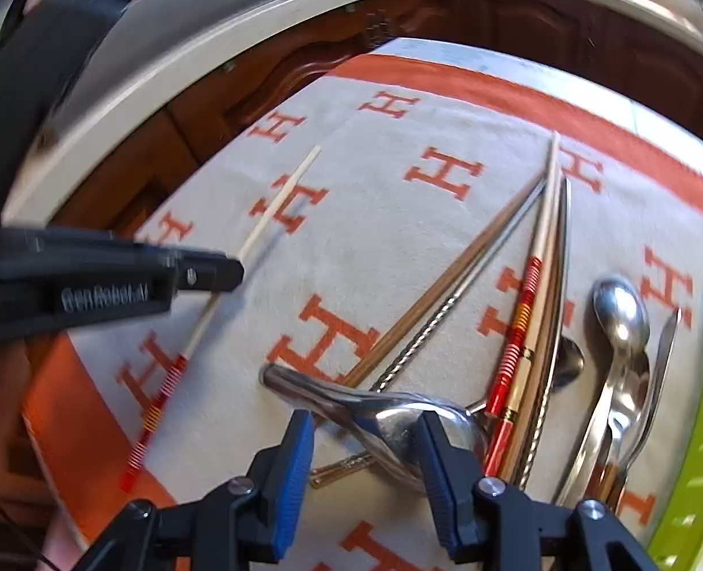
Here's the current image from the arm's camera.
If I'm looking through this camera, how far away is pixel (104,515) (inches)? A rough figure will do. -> About 6 inches
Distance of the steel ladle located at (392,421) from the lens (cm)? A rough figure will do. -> About 12 centimetres
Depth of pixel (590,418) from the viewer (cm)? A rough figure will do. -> About 13 centimetres
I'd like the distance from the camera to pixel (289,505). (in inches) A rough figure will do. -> About 3 inches
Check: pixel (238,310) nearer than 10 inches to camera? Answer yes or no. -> Yes
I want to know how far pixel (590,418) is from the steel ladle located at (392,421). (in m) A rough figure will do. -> About 0.10 metres
